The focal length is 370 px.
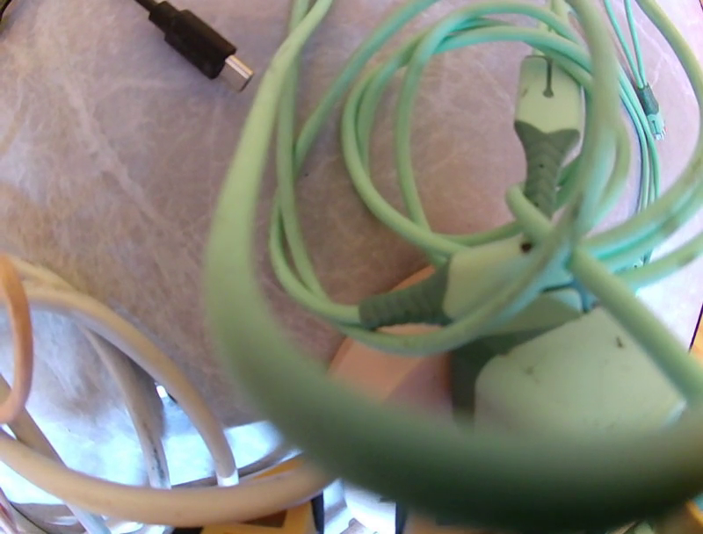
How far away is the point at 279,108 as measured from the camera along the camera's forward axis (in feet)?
0.234

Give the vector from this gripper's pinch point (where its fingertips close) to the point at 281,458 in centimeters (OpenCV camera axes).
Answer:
(-2.5, 0.8, 1.6)

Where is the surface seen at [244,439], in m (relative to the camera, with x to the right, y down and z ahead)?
(-0.032, 0.047, 0.098)

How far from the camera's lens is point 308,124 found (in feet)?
0.245

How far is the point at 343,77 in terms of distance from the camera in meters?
0.073

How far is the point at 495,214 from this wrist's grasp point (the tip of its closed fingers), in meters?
0.079

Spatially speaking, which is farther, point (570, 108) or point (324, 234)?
point (324, 234)

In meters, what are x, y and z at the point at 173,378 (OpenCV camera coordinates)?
(-0.041, 0.022, 0.075)

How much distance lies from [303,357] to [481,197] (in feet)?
0.214

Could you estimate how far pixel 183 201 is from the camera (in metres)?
0.071

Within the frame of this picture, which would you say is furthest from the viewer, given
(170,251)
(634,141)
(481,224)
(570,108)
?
(634,141)

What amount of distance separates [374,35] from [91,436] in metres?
0.132

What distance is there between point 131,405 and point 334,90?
3.53 inches

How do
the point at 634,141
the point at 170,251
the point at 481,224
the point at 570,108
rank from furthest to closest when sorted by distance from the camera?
the point at 634,141
the point at 481,224
the point at 170,251
the point at 570,108

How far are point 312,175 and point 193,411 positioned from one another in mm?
62

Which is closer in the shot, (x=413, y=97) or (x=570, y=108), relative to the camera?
(x=570, y=108)

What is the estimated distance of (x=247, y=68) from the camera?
62mm

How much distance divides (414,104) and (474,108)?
19 mm

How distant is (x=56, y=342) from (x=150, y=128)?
0.058m

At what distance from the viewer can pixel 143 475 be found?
90mm

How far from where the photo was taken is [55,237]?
0.200 ft

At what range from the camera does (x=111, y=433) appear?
0.267 feet

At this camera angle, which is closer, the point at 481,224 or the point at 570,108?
the point at 570,108

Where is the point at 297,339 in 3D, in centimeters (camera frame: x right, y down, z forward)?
(-1.4, 1.5, 9.3)

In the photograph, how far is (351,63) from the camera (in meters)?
0.072

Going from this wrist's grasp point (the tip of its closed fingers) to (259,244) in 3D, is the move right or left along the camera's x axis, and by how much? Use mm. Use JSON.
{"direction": "left", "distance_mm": 23}

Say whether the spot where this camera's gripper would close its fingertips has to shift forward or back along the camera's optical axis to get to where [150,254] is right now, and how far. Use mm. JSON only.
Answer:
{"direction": "back", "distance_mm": 18}
